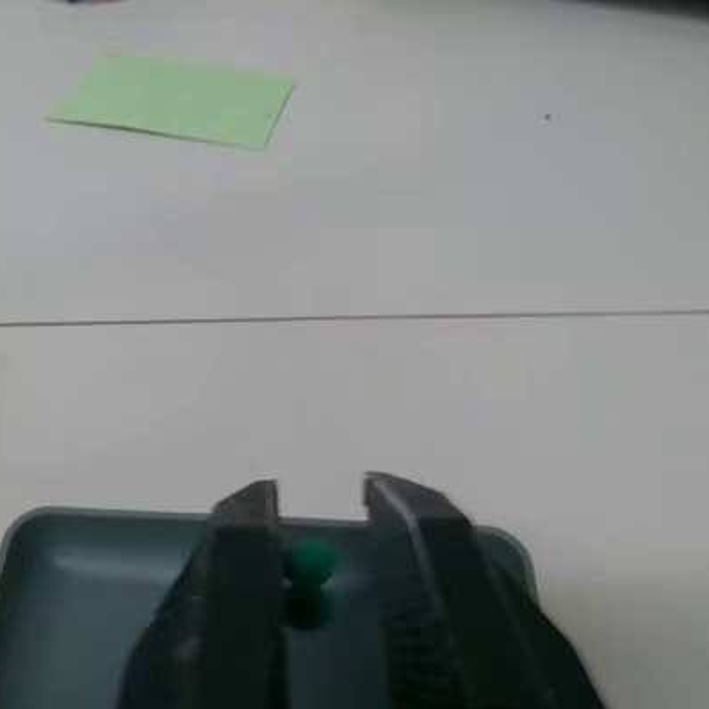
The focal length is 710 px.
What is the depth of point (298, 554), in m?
0.088
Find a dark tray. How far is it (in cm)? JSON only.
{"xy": [79, 583], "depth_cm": 12.5}
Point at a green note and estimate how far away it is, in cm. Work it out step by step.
Position in the image: (139, 93)
Edges: (78, 85), (277, 113)
Size in the image = √((277 − 78)² + (113 − 85)²) = 201 px
Actual size ≈ 7.6 cm
Distance = focal length × actual size / size in the image = 710 × 7.6 / 201 = 26.8 cm
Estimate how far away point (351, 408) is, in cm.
16.4
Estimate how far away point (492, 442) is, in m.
0.158
